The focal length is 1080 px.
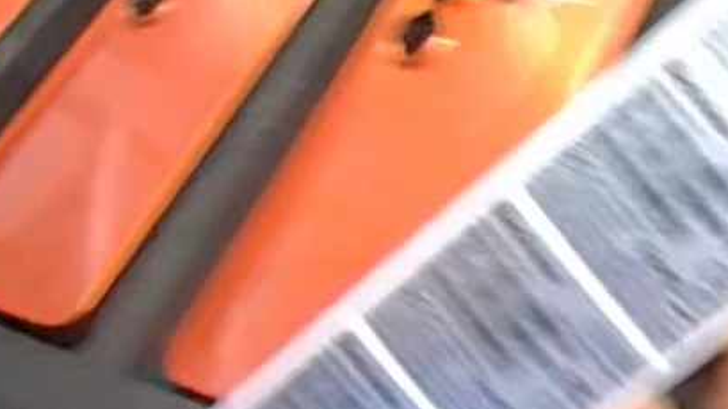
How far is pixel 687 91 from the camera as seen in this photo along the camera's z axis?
168 mm

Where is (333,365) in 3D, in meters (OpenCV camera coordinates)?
(-0.005, 0.029, 0.194)

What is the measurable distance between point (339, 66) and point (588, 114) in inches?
5.39

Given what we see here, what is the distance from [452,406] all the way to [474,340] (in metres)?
0.013

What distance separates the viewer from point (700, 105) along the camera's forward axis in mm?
168

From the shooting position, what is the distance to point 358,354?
19.3 cm

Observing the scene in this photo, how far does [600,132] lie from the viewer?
0.174 m

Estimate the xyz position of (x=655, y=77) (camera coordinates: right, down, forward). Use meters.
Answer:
(0.047, -0.021, 0.170)

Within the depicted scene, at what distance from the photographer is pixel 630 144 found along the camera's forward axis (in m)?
0.171

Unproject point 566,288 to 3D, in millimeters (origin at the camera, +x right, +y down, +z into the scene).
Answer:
(34, 14, 177)

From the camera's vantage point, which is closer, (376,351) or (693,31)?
(693,31)

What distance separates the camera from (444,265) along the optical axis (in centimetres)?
18.5

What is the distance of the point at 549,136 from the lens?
17.7 cm

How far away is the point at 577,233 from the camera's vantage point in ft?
0.576

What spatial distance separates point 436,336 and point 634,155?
0.046 meters

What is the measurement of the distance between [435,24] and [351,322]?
130 mm

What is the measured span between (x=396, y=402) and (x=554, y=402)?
2.8cm

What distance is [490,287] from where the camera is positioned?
181 millimetres

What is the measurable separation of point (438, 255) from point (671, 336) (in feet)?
0.137
